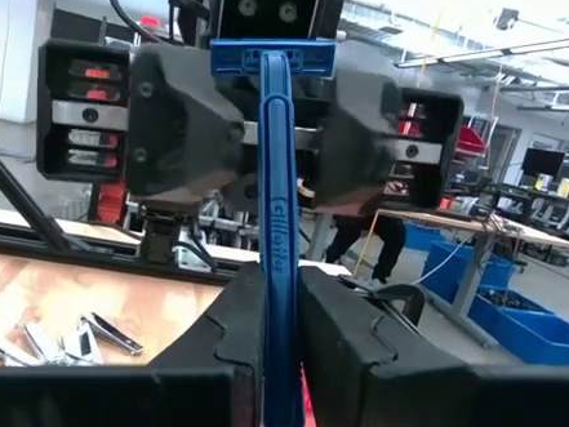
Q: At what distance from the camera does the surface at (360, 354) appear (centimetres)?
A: Roughly 6.3 cm.
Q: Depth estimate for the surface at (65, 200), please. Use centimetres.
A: Roughly 271.6 cm.
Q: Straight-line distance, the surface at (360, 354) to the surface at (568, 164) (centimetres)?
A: Roughly 615.9 cm.
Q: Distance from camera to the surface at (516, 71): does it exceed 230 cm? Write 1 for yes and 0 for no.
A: 1
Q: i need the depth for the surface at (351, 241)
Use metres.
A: Roughly 2.826 m.
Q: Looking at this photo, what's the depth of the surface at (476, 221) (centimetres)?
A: Roughly 261.2 cm.
